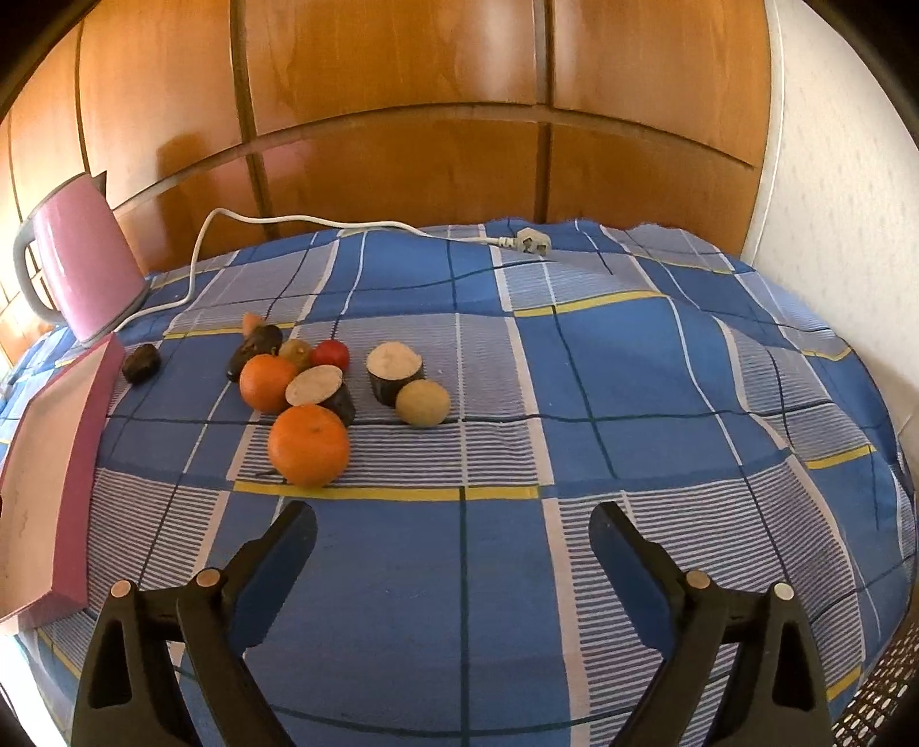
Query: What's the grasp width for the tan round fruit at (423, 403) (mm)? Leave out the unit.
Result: 29
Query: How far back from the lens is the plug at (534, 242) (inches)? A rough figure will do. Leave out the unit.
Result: 13
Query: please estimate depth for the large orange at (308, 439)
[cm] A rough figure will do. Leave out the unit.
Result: 15
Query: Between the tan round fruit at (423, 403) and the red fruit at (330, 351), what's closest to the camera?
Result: tan round fruit
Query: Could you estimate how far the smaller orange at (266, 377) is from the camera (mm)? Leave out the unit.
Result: 184
